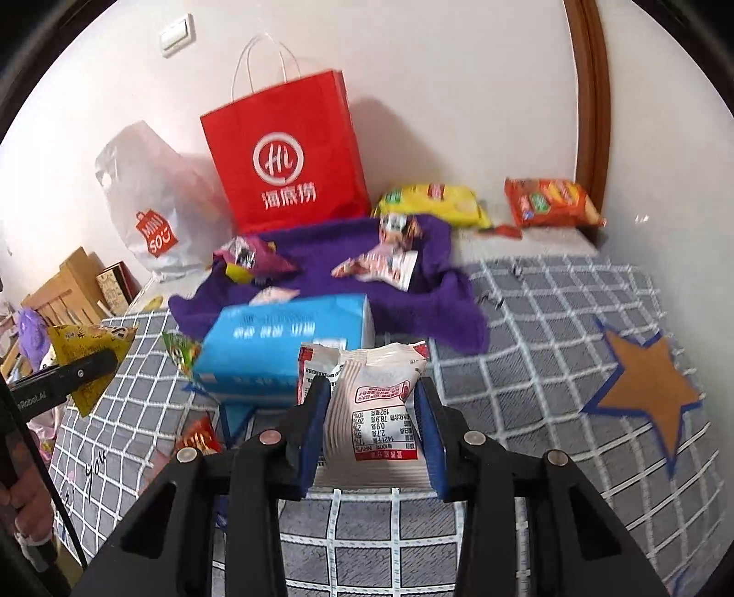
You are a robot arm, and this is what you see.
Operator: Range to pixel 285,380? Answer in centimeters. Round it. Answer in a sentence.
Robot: Pixel 285,380 sits 20 cm from the camera.
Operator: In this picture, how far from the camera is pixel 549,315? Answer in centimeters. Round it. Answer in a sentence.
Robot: Pixel 549,315 appears at a camera distance of 26 cm.
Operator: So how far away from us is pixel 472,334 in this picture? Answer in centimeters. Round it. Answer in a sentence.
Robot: The distance between the lens and pixel 472,334 is 25 cm.
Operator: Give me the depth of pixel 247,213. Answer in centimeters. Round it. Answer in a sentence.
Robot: The z-distance from the camera to pixel 247,213 is 43 cm.
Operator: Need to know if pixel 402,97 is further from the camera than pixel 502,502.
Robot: yes
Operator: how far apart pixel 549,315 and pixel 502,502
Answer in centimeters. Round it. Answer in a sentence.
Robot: Taking depth into account, pixel 549,315 and pixel 502,502 are 27 cm apart.
